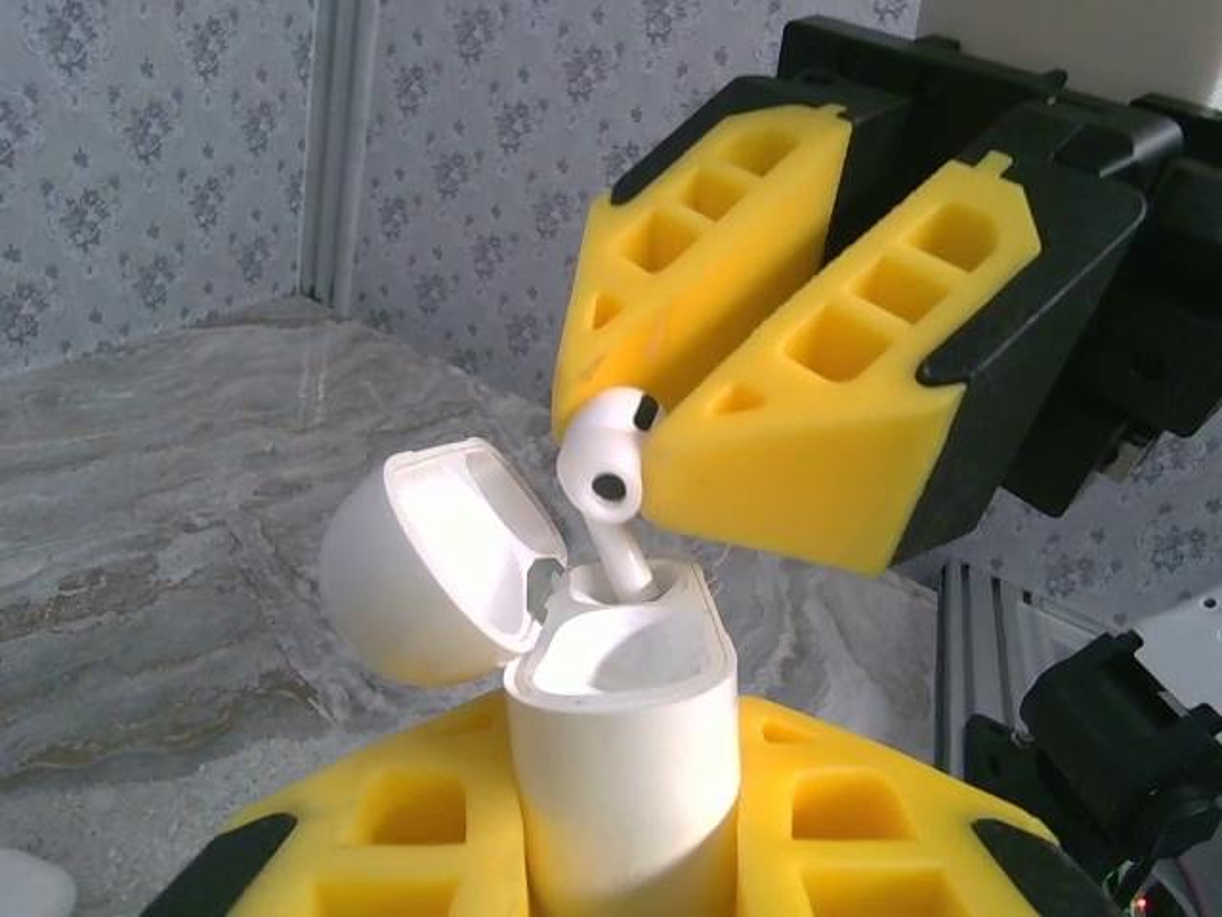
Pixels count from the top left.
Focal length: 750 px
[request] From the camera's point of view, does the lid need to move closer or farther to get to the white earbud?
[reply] farther
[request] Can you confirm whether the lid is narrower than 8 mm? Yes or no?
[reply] no
